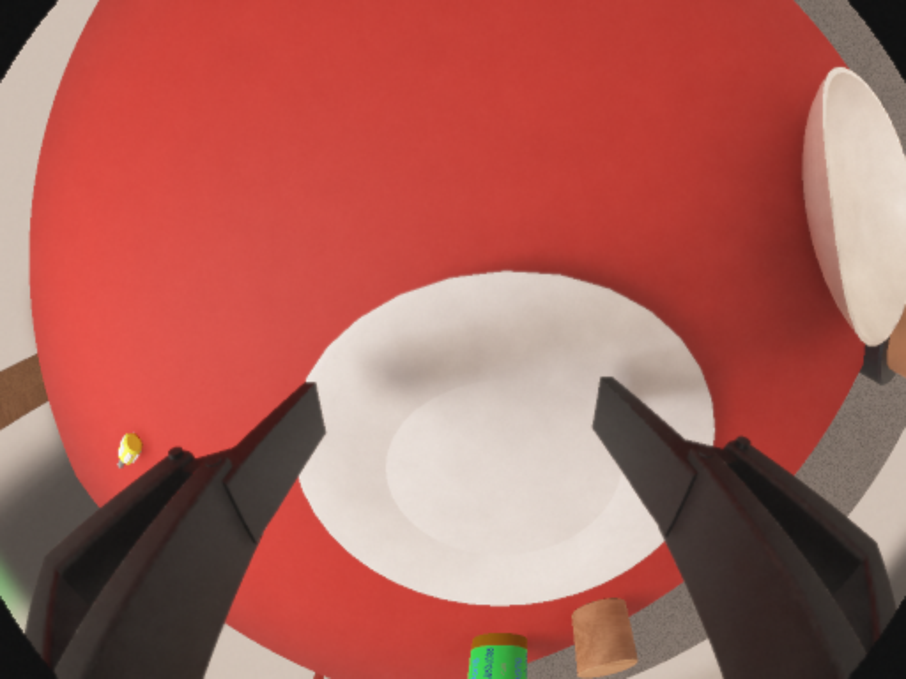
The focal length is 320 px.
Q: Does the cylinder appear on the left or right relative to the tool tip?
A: right
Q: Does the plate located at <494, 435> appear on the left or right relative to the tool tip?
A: right
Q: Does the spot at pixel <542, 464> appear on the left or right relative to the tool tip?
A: right
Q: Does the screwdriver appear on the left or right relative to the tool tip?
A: left
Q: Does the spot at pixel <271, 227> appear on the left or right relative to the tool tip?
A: left
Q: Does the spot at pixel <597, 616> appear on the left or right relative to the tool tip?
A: right
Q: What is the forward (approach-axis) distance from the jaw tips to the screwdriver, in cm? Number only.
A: 5.2
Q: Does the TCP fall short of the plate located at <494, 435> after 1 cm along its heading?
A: yes
